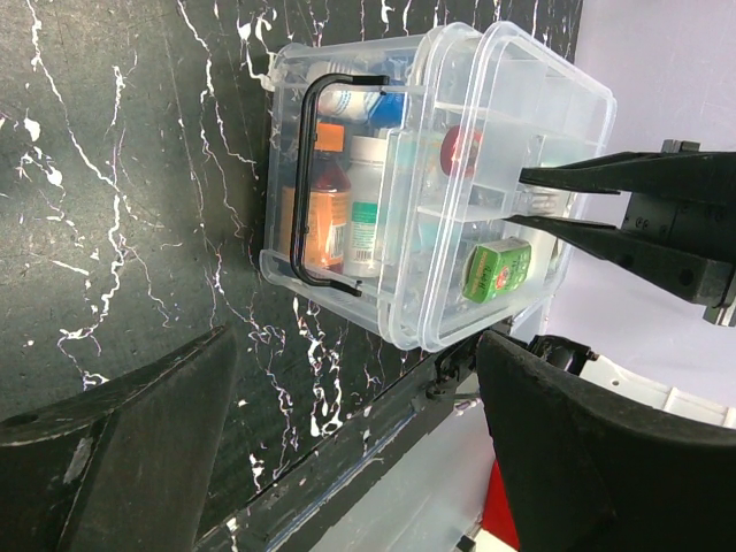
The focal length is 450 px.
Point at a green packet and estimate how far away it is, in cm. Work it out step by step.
Location: (499, 263)
Edges: (490, 300), (505, 239)
Apparent size = √((505 − 490)² + (300 − 239)²) = 63 px
Physical size ≈ 3.9 cm
Depth = focal length × physical size / apparent size = 450 × 3.9 / 63 = 27.9 cm
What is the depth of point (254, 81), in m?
0.269
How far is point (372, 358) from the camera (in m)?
0.447
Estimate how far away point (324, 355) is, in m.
0.392
